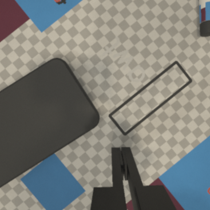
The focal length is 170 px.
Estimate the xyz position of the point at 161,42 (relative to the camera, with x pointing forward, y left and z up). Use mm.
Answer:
(161, -56, 63)

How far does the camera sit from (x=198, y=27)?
0.159m

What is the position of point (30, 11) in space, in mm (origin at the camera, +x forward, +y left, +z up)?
(160, 72, 91)

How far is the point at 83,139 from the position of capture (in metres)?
0.172

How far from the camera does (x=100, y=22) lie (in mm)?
160

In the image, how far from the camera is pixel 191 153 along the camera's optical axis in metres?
0.172

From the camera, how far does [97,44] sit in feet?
0.533

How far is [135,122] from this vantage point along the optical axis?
6.67 inches

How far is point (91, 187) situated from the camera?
0.579 feet

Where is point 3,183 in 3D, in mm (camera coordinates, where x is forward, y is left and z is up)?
(168, 94, -72)

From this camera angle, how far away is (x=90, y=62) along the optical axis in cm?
16.4

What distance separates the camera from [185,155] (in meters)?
0.172
